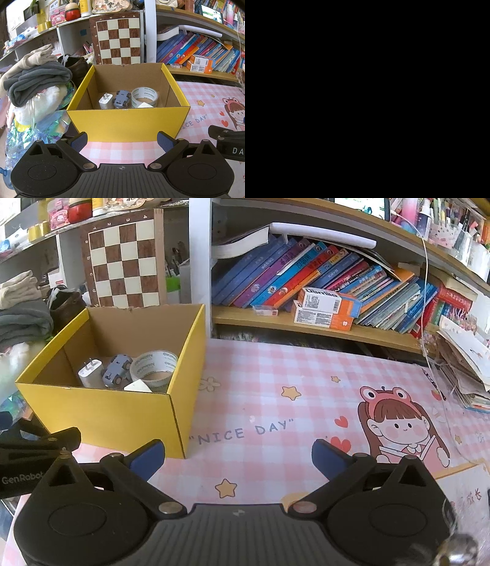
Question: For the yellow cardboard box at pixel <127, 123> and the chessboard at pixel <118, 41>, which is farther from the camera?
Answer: chessboard

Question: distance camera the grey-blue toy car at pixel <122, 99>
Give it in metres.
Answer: 0.332

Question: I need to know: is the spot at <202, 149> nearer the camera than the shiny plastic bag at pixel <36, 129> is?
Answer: yes

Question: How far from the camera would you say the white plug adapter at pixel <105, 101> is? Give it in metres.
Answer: 0.316

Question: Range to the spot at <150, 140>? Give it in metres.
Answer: 0.264

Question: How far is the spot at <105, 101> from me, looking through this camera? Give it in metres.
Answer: 0.314

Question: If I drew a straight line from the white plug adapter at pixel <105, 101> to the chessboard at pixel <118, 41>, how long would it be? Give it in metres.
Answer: 0.185

